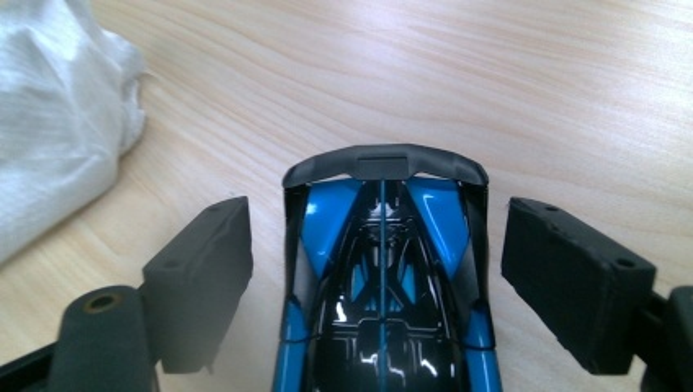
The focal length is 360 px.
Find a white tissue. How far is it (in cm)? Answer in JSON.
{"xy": [71, 66], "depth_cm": 14.6}
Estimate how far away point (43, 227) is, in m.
0.155
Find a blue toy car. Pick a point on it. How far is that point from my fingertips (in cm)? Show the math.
Where the fingertips would meet: at (373, 216), depth ≈ 11.2 cm
Blue toy car: at (388, 325), depth ≈ 8.1 cm
Forward = object depth - fingertip depth = 8.1 - 11.2 = -3.1 cm
Right of the fingertips ≈ 0.1 cm
Down from the fingertips ≈ 2.3 cm
Total distance = √(forward² + right² + down²) = √((-3.1)² + 0.1² + 2.3²) = 3.9 cm
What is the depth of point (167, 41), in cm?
23.0
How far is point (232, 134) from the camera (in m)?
0.181
